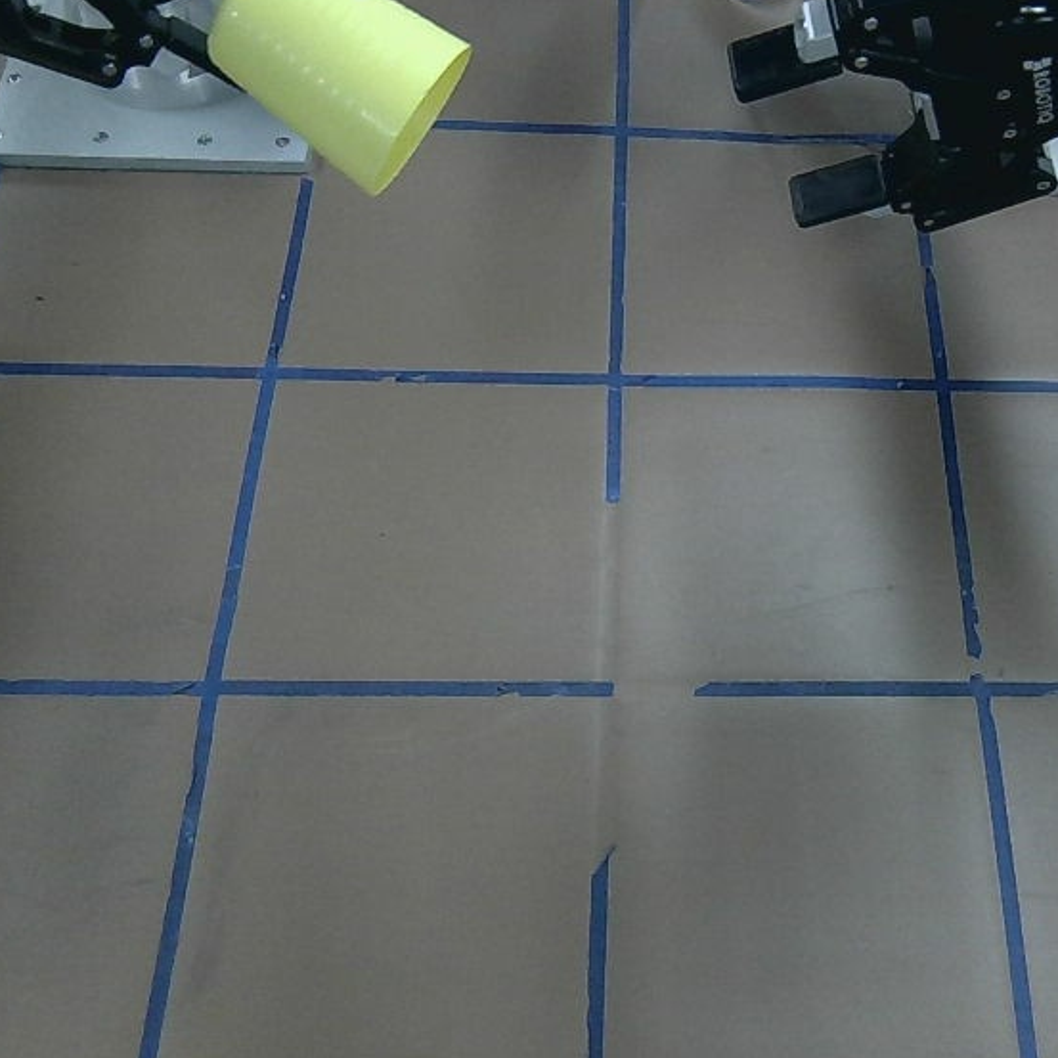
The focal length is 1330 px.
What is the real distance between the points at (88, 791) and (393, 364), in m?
0.349
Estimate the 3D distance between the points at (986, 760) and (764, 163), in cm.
51.8
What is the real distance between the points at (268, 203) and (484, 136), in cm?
17.8
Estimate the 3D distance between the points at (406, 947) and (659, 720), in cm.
19.9
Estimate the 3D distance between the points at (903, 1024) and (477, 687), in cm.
32.6
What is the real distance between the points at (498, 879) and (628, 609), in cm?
19.0
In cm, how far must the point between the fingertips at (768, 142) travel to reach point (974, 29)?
9.1
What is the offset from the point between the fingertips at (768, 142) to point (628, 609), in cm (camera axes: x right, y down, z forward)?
-7.8, 21.1, 36.9
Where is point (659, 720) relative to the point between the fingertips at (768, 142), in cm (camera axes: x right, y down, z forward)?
-5.6, 27.7, 33.0
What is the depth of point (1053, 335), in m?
1.008
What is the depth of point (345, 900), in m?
0.779
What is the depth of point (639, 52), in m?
1.138
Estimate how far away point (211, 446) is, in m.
0.929
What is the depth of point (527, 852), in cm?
79.7
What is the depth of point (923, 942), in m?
0.784
